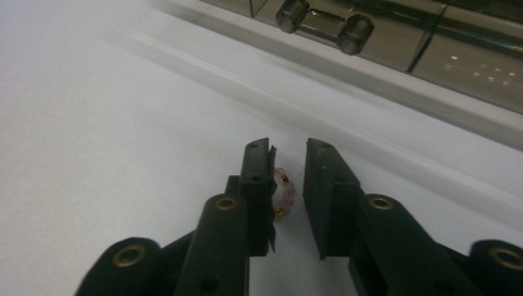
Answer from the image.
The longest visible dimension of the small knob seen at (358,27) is 1.4 cm.
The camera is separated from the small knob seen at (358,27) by 9.4 cm.
